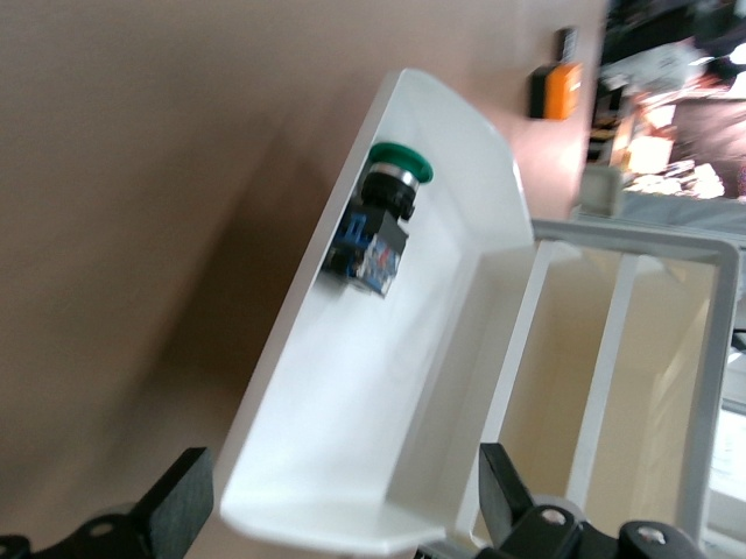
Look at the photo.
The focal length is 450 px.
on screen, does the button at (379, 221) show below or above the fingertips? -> In the frame, the button at (379, 221) is above the fingertips.
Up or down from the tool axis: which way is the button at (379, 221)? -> It's up in the gripper's frame.
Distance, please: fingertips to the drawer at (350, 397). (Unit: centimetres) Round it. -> I'd put it at 13 cm.
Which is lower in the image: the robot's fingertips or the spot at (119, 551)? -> The spot at (119, 551) is lower in the image.
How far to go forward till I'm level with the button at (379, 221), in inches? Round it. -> 3 in along the approach axis.
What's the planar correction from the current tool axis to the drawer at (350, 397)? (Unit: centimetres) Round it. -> You'd move 1 cm to the left and 2 cm down.
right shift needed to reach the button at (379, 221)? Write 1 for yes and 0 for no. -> 1
